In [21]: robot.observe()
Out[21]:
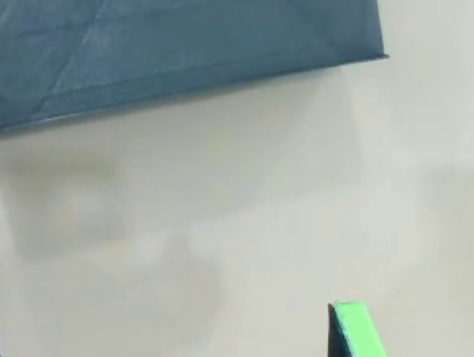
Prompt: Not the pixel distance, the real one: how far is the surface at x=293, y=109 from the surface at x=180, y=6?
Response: 114 mm

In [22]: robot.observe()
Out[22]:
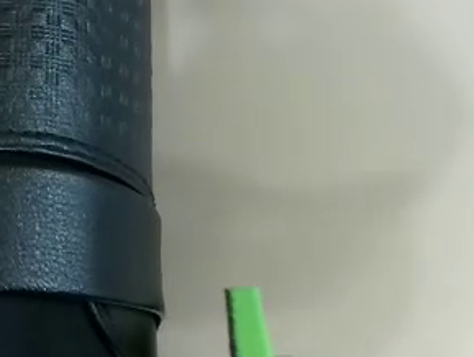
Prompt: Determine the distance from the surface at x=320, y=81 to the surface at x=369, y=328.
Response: 99 mm

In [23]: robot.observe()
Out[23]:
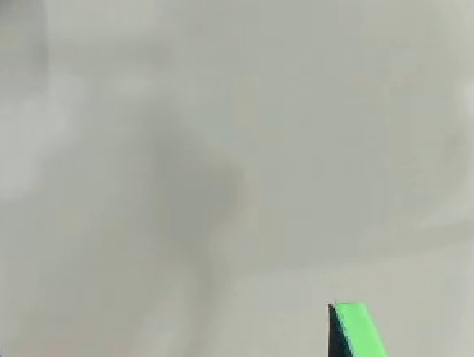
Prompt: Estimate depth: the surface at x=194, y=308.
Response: 409 mm

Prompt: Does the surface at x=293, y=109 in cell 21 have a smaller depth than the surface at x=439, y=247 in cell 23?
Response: Yes

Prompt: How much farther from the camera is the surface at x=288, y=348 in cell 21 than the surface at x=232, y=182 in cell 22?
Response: 161 mm

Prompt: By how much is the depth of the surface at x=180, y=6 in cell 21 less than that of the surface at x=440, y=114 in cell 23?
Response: 173 mm

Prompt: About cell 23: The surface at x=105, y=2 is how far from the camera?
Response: 369 mm

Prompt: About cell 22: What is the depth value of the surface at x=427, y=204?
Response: 206 mm

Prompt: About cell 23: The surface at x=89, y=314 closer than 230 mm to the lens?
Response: No

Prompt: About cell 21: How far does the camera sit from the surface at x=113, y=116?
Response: 333 mm

